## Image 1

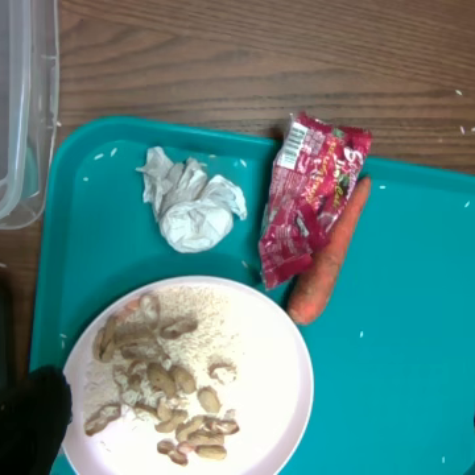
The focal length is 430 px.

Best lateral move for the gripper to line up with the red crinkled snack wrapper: right.
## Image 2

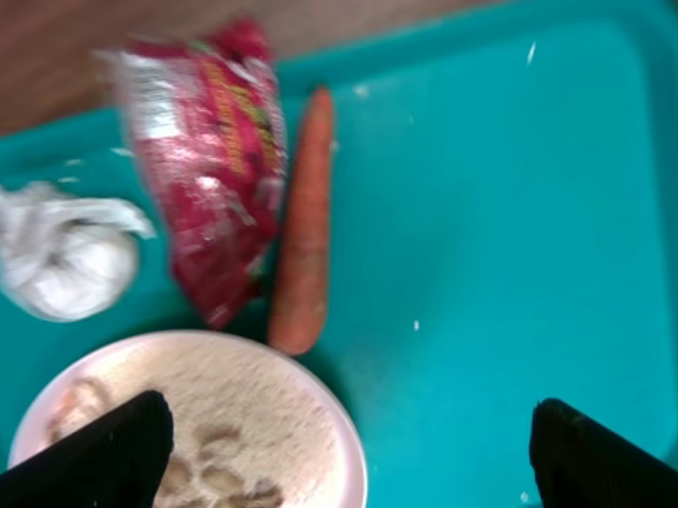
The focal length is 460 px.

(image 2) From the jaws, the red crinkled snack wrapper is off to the left as seen in the photo.
